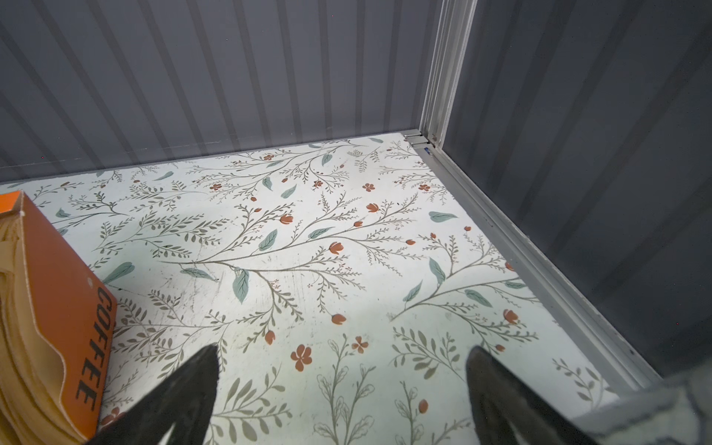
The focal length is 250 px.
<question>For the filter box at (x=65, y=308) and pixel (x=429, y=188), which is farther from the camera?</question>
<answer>pixel (x=429, y=188)</answer>
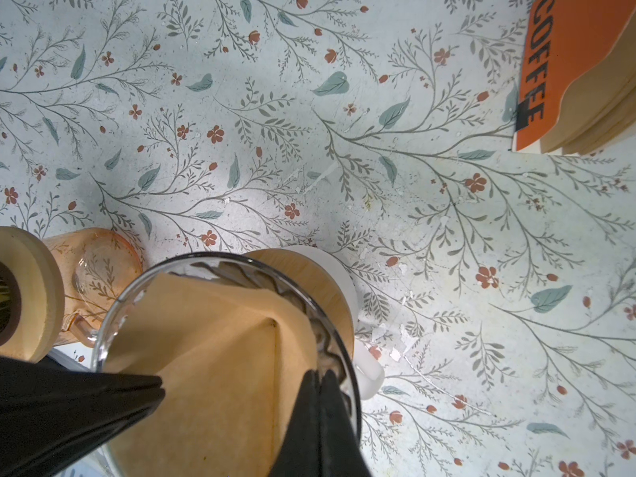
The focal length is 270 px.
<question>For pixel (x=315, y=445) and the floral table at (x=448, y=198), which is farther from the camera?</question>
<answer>the floral table at (x=448, y=198)</answer>
